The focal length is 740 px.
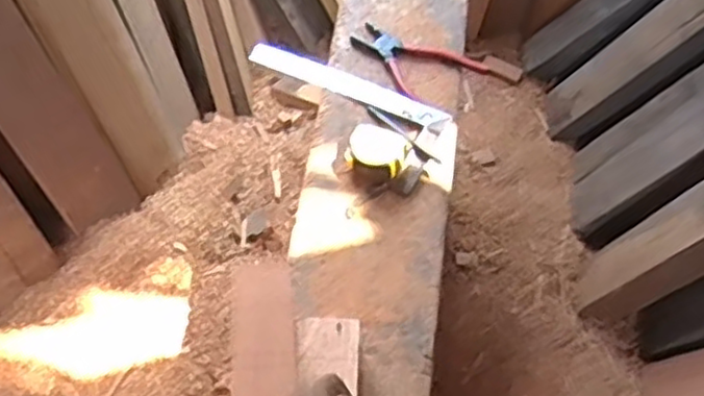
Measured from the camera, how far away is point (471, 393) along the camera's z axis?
141.9 cm

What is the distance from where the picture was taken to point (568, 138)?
5.146ft

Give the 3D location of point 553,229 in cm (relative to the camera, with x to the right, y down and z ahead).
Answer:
(42.0, 6.6, 154.6)

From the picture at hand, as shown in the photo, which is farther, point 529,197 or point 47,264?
point 529,197

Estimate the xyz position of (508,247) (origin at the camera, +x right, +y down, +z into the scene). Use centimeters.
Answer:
(32.6, 10.3, 154.5)

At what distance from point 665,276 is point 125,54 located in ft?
3.247

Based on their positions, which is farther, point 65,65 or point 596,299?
point 596,299

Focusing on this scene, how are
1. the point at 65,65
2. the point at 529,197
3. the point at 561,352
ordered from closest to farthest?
the point at 65,65 → the point at 561,352 → the point at 529,197

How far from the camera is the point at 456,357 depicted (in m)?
1.443

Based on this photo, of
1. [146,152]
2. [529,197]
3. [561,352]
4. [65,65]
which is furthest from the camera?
[529,197]

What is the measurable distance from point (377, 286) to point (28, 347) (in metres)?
0.554

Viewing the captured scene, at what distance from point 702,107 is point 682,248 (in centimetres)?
24.8

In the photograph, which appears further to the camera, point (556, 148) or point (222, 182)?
point (556, 148)

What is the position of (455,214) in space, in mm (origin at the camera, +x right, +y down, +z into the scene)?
(216, 34, 1546)

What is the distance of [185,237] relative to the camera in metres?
1.178

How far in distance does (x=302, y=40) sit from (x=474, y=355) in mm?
748

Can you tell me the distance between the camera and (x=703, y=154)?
130.4 cm

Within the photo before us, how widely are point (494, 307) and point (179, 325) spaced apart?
661 millimetres

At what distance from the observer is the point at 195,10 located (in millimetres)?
1352

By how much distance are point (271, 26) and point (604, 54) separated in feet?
2.319

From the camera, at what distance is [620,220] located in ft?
4.731

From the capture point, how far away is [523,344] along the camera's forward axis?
1.438 m

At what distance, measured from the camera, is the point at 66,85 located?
106.5 cm
